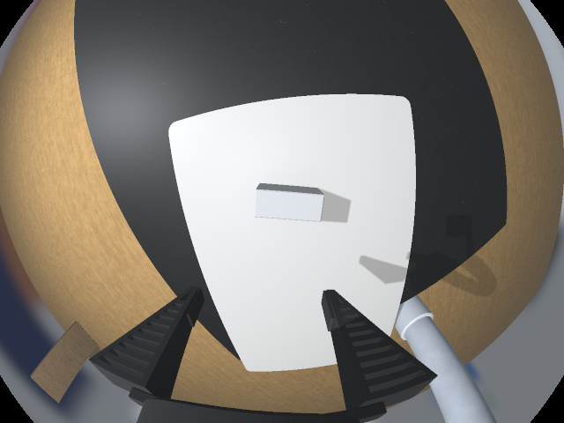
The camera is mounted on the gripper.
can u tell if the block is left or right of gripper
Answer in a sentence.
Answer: Measured against the claw, the block lies right.
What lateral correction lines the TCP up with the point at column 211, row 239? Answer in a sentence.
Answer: Centering the tool tip on the point at column 211, row 239 calls for a sideways translation of 3.4 inches to the left.
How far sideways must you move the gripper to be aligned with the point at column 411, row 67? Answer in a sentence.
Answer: The left/right gap between the gripper fingers and the point at column 411, row 67 measures 8.3 inches to the right.
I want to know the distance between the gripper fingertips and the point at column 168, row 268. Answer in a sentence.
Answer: The point at column 168, row 268 is located 10.2 inches from the end effector's fingertips.
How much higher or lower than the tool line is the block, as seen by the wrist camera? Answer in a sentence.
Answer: In the gripper's frame, the block sits relative to its pointing line, up or down, at 1.0 inches up.
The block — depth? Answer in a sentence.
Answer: From the lens, the block is about 8.6 inches away.
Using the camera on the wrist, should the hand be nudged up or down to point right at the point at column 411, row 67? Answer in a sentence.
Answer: To point right at the point at column 411, row 67, the image-frame shift for the gripper is up.
